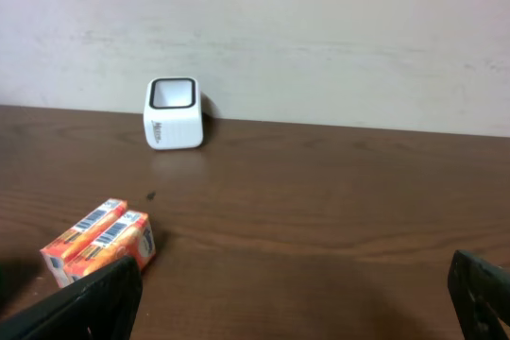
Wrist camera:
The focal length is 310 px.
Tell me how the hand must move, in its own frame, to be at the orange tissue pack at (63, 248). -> 18.3 centimetres to the left, then 8.9 centimetres down, then 12.3 centimetres forward
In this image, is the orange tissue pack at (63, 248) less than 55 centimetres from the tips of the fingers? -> yes
